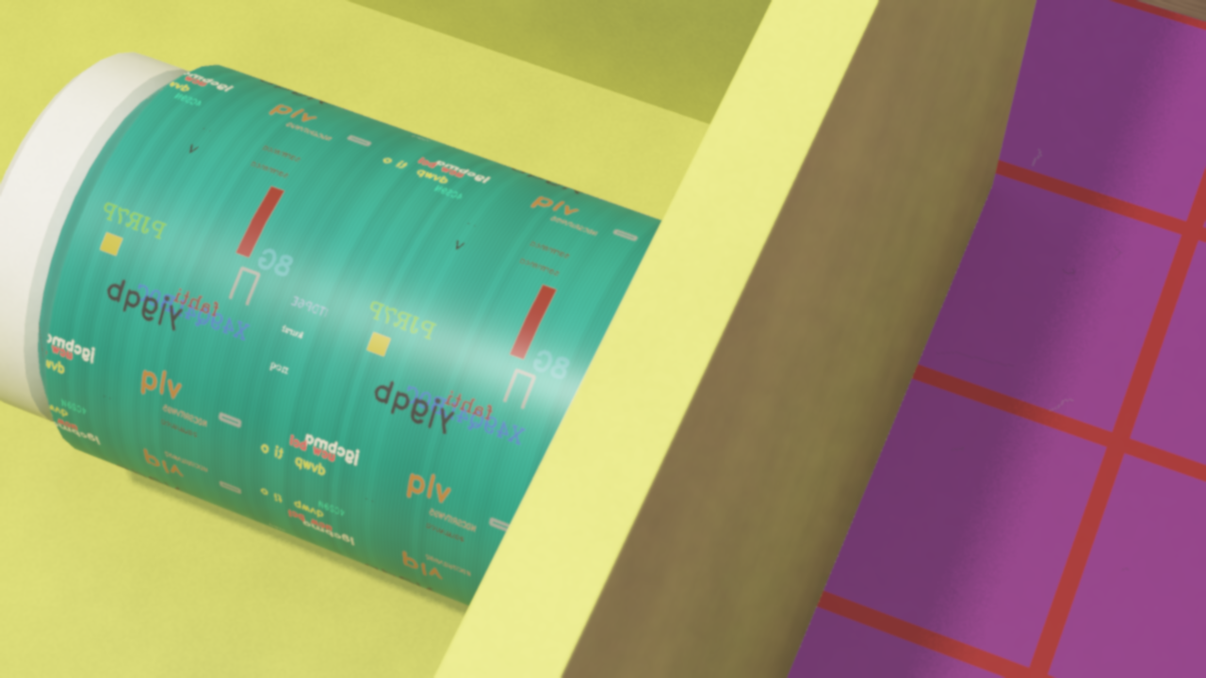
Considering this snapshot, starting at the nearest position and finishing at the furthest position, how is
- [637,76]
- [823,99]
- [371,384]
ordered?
[823,99] < [371,384] < [637,76]

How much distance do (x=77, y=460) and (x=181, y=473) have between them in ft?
0.19

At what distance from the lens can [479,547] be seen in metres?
0.41

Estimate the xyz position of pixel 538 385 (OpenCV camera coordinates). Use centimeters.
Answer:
(-1.1, 0.8, 39.9)

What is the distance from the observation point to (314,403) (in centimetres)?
40.8

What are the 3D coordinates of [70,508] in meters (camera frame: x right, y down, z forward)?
(-0.111, 0.035, 0.476)

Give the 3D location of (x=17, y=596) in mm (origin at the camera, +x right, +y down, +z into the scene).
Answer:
(-120, 53, 466)

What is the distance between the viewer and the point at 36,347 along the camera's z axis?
16.98 inches

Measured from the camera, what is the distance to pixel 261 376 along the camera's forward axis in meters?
0.41

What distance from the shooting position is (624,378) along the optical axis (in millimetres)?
241

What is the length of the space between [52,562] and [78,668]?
25 mm

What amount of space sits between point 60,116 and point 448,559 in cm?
11.2

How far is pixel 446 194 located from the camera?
41.9cm

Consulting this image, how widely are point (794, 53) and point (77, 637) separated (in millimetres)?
254

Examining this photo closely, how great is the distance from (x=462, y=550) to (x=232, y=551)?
7.9cm

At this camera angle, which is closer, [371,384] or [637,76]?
[371,384]

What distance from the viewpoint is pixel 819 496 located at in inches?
15.59

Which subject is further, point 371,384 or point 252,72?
point 252,72

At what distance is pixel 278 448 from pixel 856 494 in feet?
0.40

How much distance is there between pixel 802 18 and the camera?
265 mm

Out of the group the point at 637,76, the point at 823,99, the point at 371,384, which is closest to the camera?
the point at 823,99

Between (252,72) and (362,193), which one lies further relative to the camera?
(252,72)

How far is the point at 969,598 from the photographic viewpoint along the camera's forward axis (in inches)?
18.36
